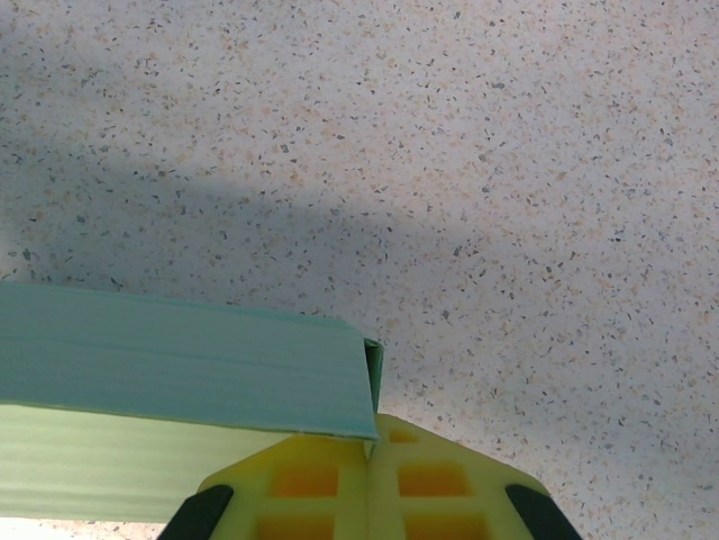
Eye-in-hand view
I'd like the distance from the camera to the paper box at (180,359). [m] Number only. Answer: 0.083
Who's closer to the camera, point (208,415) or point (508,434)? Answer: point (208,415)
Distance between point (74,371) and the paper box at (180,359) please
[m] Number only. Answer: 0.017
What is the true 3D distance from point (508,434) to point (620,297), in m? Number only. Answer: 0.091
